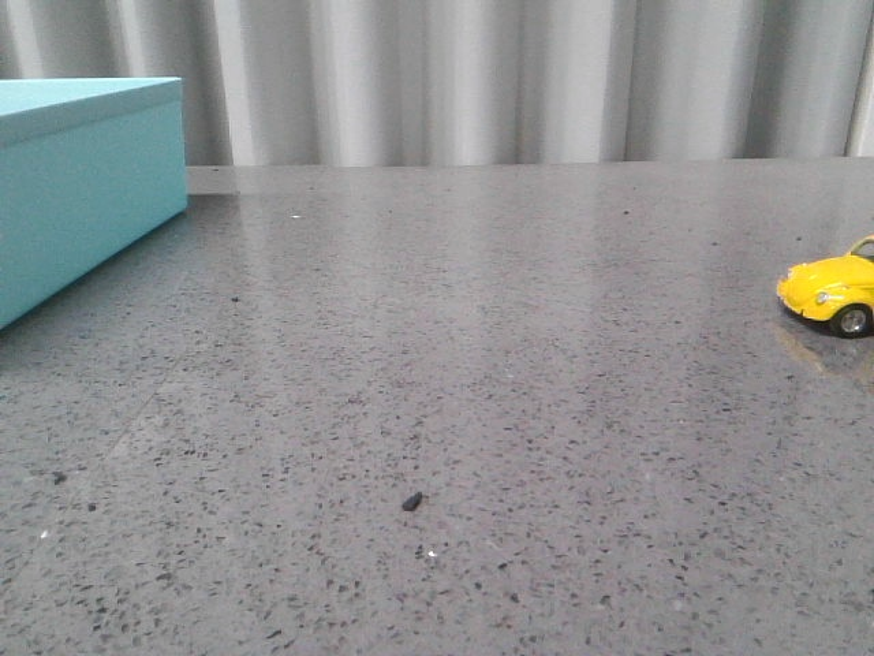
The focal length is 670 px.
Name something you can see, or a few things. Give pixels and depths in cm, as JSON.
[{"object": "grey pleated curtain", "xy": [268, 82], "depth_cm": 71.5}]
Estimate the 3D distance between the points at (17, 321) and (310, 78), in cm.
52.4
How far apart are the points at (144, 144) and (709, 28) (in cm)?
55.7
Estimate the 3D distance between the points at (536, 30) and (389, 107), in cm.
18.6
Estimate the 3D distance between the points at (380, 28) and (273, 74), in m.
0.125
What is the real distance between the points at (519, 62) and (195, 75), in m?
0.372
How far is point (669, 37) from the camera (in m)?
0.726
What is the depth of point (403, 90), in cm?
74.6
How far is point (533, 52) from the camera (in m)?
0.758
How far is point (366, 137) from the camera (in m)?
0.712
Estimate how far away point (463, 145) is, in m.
0.716
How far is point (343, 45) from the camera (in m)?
0.681
